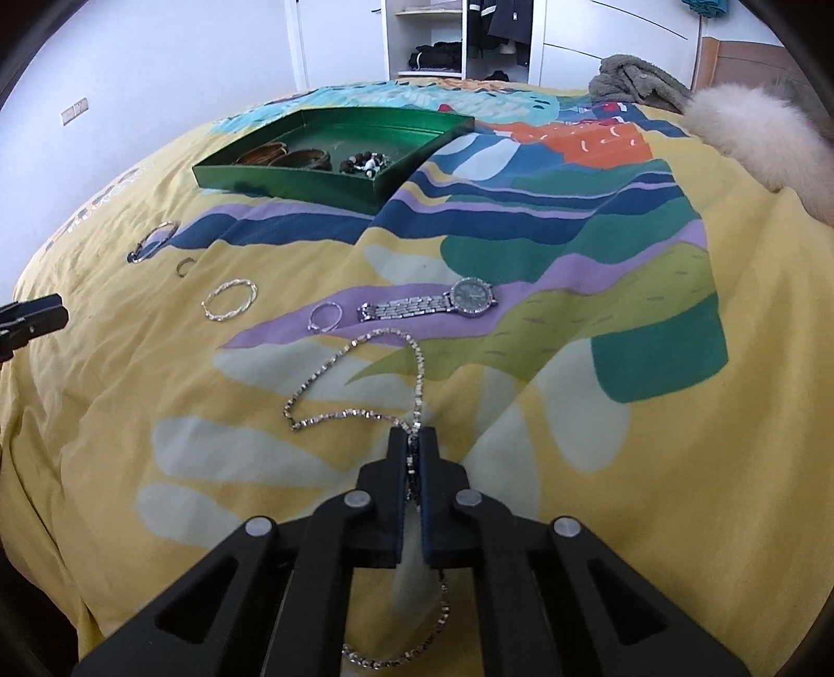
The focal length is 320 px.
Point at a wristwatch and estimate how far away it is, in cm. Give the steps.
Pixel: (470, 297)
Opposite edges: (382, 319), (492, 291)
Size in pixels = √((492 - 382)² + (319 - 291)²) = 114 px
Actual size ≈ 6.2 cm
Depth = focal length · actual size / size in pixels = 320 · 6.2 / 114 = 17.4 cm
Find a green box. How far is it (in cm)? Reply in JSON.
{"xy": [406, 135], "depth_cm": 34.3}
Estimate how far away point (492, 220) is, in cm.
20.1
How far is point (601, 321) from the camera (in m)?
0.113
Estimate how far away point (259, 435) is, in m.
0.125
